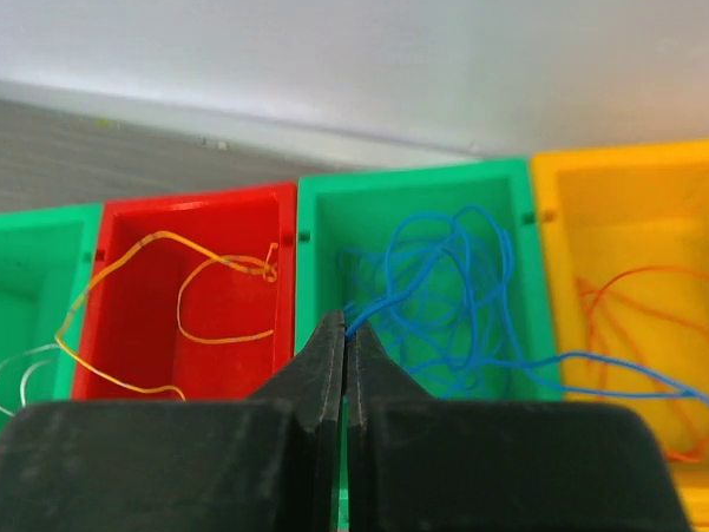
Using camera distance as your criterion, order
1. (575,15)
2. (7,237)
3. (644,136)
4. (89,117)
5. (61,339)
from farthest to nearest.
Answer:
(89,117), (7,237), (644,136), (61,339), (575,15)

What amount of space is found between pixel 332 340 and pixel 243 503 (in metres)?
0.087

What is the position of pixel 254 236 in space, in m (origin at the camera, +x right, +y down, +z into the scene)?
(-0.063, -0.018, 0.291)

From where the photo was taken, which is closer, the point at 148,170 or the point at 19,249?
the point at 19,249

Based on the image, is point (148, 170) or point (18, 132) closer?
point (148, 170)

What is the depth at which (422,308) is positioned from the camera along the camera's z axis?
292 millimetres

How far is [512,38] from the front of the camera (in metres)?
0.231

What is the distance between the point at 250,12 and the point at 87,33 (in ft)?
0.512

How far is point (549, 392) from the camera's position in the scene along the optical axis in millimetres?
194

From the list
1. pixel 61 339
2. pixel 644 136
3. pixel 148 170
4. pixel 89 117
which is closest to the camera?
pixel 61 339

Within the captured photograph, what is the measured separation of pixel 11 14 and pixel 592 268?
45.4cm

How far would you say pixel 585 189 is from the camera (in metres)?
0.244

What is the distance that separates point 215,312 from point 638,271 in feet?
0.888

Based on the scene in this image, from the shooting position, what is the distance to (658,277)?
10.68 inches

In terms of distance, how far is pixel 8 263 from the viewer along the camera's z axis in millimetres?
318

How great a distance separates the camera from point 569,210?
26.5 cm

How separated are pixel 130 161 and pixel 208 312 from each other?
0.161 metres

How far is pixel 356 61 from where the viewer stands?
0.927 feet

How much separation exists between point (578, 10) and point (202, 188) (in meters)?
0.274

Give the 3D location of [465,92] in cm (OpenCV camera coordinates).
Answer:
(6.7, -10.5, 28.0)

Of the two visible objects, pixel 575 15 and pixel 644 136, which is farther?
pixel 644 136

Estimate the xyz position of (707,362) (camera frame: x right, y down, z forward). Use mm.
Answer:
(194, 53, 251)

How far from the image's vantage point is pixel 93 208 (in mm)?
272
